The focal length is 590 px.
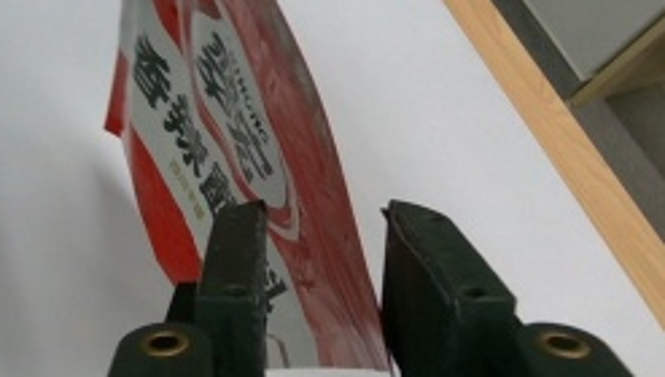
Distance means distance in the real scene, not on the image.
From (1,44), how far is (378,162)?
248mm

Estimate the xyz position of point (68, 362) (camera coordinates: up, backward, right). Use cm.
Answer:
(-8.2, -26.3, -12.5)

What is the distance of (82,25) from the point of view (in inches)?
14.36

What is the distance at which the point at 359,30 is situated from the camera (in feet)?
1.526

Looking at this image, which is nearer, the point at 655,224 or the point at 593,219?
the point at 593,219

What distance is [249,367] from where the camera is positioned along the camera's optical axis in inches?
3.00

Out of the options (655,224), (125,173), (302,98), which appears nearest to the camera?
(302,98)

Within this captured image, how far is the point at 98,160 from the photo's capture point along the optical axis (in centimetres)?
32.2

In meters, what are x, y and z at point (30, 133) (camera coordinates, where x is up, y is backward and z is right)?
(0.031, -0.314, -0.169)

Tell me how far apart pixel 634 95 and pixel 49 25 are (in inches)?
67.43

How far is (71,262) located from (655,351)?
38.3 cm

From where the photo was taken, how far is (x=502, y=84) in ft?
1.744

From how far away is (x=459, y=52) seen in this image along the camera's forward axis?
19.66 inches

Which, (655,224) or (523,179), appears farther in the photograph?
(655,224)

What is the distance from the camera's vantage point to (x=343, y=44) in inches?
17.71

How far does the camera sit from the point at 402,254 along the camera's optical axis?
3.75 inches

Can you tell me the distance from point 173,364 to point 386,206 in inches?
12.92

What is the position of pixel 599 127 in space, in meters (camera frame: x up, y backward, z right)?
(0.155, -1.592, 0.684)

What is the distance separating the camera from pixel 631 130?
1.641 m

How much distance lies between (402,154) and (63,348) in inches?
9.94

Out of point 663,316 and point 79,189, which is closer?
point 79,189

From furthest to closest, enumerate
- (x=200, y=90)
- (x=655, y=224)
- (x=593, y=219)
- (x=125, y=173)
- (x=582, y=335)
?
(x=655, y=224)
(x=593, y=219)
(x=125, y=173)
(x=200, y=90)
(x=582, y=335)

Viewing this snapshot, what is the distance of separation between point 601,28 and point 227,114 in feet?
4.971
